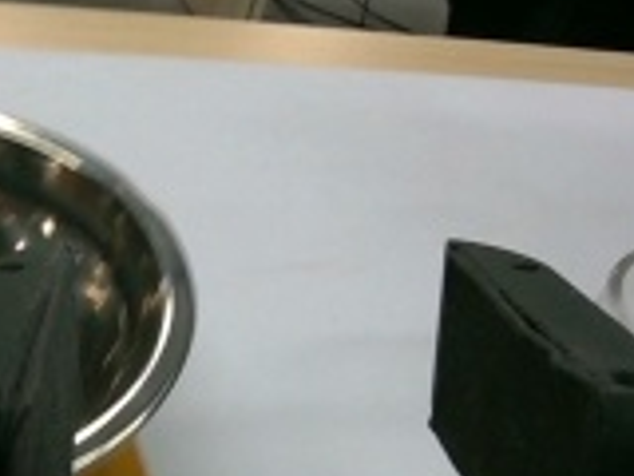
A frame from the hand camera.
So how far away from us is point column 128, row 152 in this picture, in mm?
337
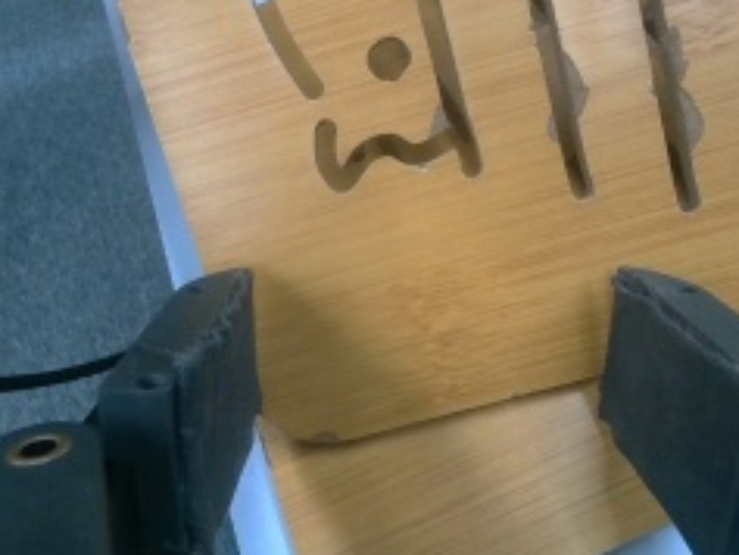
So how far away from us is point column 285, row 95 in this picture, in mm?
93
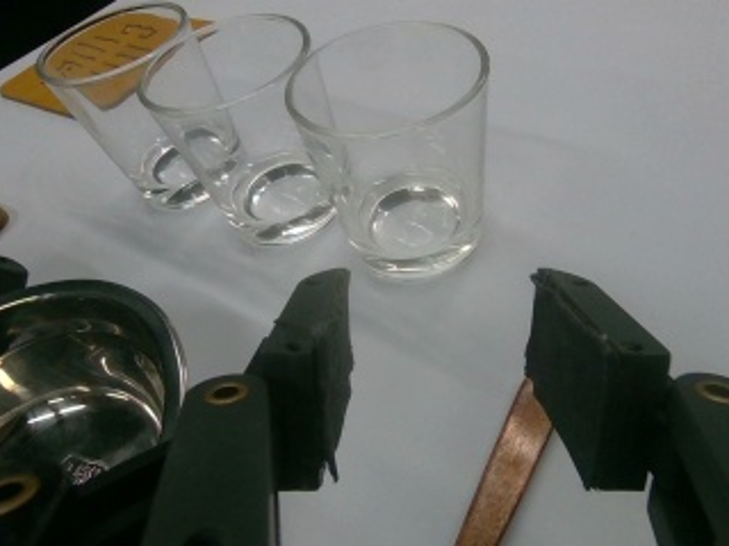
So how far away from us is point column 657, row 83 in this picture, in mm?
270
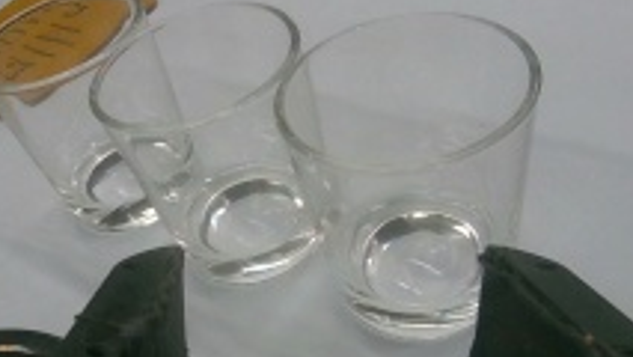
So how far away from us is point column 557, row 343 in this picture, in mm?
79
